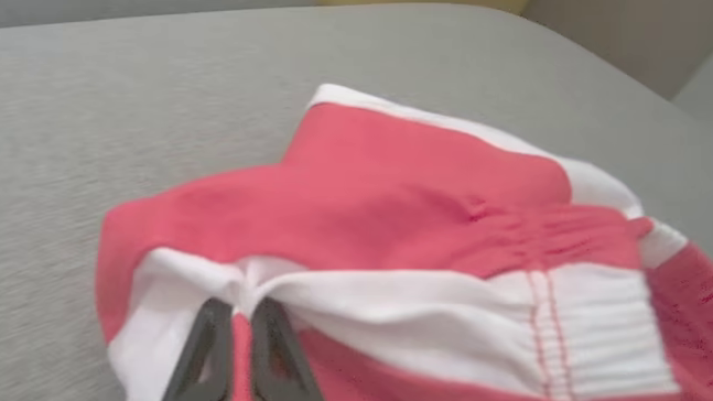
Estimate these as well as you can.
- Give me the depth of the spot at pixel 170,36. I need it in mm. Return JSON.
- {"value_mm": 302}
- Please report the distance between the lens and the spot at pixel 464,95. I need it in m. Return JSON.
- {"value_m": 0.37}
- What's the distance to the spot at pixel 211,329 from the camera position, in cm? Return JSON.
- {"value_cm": 9}
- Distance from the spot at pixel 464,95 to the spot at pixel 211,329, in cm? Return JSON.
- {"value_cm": 31}
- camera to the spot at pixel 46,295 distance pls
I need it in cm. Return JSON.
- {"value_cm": 15}
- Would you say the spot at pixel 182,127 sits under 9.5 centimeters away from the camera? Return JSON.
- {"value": false}
